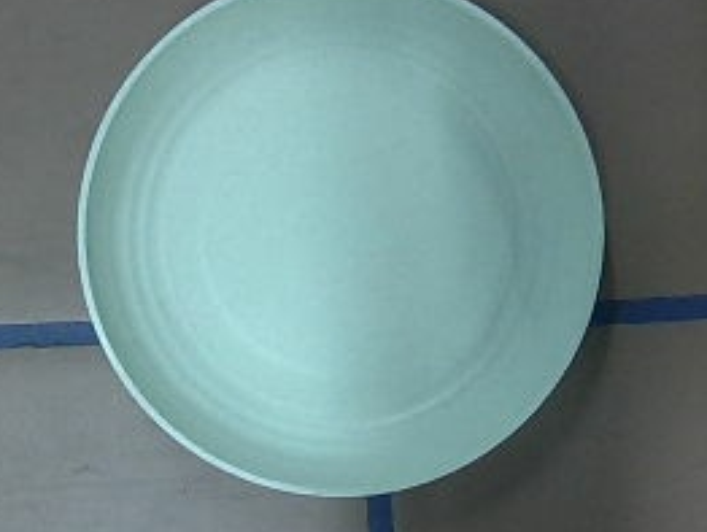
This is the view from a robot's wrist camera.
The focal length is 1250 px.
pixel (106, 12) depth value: 0.495 metres.
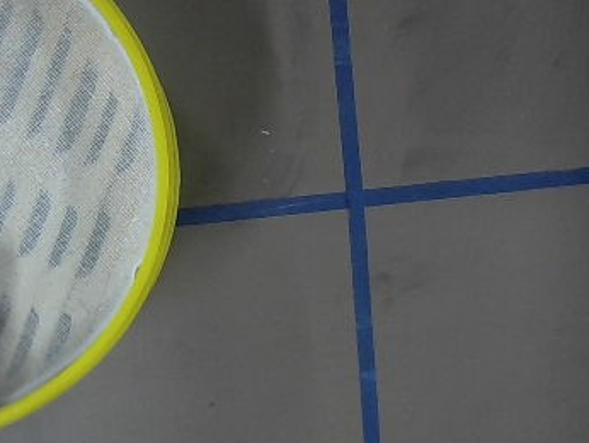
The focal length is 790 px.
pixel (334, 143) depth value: 0.444 metres.
